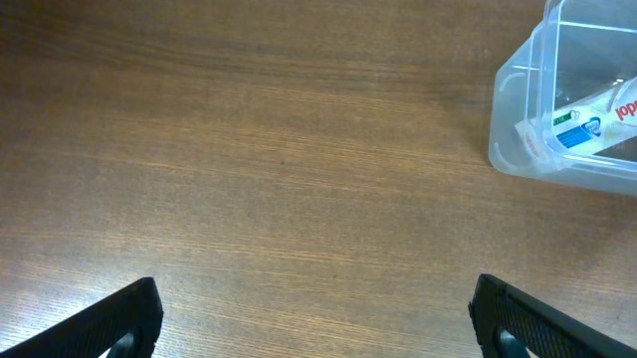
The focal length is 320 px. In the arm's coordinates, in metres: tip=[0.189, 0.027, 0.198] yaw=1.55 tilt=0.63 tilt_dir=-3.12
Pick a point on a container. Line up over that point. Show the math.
Container: at (591, 43)
Where the gripper would land: (324, 253)
Offset right in the image ≈ 0.224 m
Offset up in the image ≈ 0.179 m
Image right, in the arm's axes = (cos(yaw), sin(yaw)) = (cos(1.55), sin(1.55)) = (0.021, 1.000)
Image up, in the arm's axes = (-sin(yaw), cos(yaw)) = (-1.000, 0.021)
Move = offset right × image right + offset up × image up = 0.224 × (0.021, 1.000) + 0.179 × (-1.000, 0.021) = (-0.174, 0.228) m
Goal = tip + move = (0.189, 0.027) + (-0.174, 0.228) = (0.015, 0.255) m
Distance to move = √((-0.174)² + 0.228²) = 0.287 m
Lined up to begin with (within 0.02 m)? 0.287 ≥ 0.02, so no
